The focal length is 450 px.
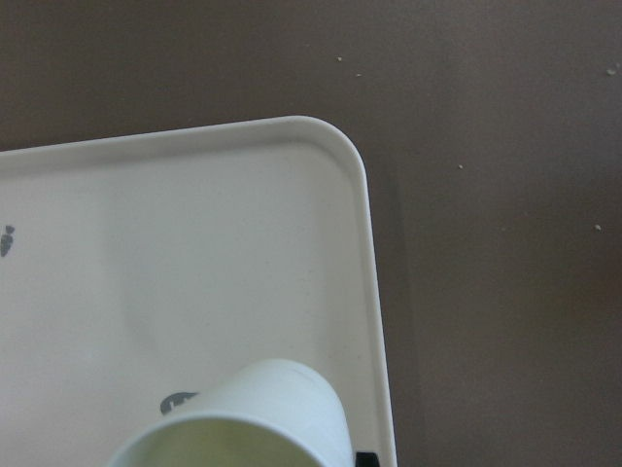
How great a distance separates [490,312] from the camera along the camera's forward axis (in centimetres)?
22.5

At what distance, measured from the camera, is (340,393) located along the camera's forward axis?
0.749 feet

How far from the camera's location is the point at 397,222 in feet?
0.75

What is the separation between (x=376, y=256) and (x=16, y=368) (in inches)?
7.97

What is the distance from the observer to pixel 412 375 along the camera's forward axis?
0.745ft

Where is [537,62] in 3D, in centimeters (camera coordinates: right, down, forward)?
(11.3, -8.5, 22.5)

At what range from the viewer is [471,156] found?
0.745ft

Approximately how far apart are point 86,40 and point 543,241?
263 mm

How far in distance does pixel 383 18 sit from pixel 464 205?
10.5cm

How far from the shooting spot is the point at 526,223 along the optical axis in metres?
0.22

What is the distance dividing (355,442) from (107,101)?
0.725 feet

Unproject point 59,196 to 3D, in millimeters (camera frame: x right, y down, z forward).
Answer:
(-136, -19, 241)

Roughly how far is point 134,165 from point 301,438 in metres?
0.17

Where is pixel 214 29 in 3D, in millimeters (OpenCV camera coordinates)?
(-52, -107, 239)

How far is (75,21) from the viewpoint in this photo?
24.4cm

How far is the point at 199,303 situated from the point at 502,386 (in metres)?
0.16

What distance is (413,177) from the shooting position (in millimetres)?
229

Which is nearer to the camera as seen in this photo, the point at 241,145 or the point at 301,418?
the point at 301,418

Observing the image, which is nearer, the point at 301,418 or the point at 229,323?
the point at 301,418

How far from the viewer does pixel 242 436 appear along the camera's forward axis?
0.635 feet
